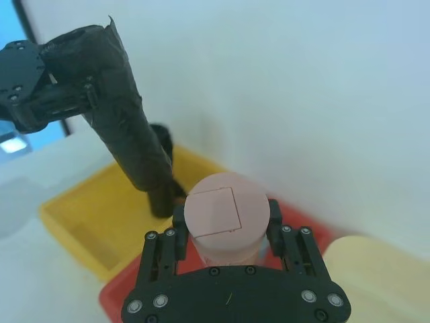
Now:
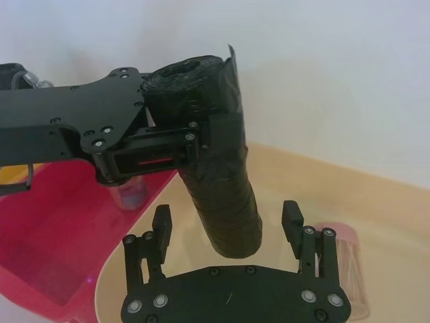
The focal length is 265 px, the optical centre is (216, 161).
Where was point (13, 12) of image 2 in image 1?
[158, 73]
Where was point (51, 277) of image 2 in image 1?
out of view
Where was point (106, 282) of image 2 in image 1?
out of view
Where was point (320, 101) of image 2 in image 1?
out of view
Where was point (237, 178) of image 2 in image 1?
moved
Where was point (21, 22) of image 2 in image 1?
[161, 81]
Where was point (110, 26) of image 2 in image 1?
[259, 107]
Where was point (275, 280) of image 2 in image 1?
on the gripper
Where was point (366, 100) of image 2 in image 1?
out of view
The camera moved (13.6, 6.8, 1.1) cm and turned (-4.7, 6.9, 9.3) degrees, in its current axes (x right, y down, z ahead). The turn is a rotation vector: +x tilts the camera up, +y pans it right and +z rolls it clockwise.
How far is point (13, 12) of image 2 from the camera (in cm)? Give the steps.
Match in image 1: (158, 73)
Lens distortion: small
With the camera's turn undone = (158, 73) rotated by (4.7, -6.9, -9.3) degrees = (105, 58)
Shift in x = 105 − 13 = 92 px
Pixels from centre = 105 − 216 = -111 px
Depth = (focal length × move right − pixels from centre × move ahead) / shift = (265 × 13.6 − (-111) × 1.1) / 92 = (3604 − (-122.1)) / 92 = 3726.1 / 92 = 40.5 cm
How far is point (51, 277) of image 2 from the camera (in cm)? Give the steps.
Match in image 1: out of view, so can't triangulate
Depth ≈ 30.3 cm
